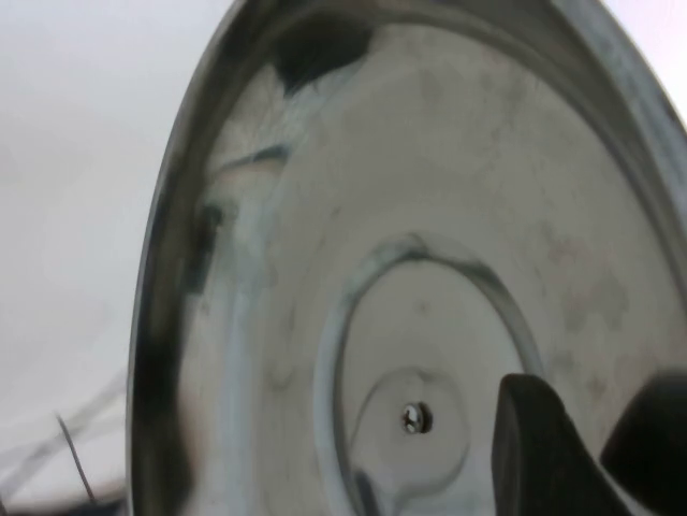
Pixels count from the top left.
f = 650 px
[INFO] the surface at (113, 400) observed depth: 0.474m
[INFO] sensor-to-surface at (31, 473) distance: 0.416m
[INFO] distance from camera to the surface at (79, 353): 0.429m
[INFO] the surface at (46, 499) depth value: 0.407m
